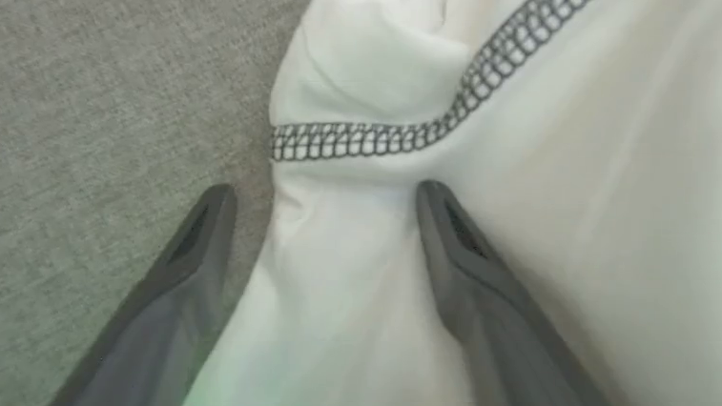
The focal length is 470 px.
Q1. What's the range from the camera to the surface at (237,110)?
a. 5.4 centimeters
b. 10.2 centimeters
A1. b.

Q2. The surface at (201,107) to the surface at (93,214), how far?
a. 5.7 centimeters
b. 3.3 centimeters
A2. b.

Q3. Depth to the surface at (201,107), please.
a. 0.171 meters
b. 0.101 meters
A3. b.

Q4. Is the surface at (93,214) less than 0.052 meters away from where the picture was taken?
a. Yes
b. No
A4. b.

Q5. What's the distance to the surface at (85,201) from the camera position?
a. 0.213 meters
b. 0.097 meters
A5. b.

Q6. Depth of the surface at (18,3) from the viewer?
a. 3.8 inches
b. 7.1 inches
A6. a.

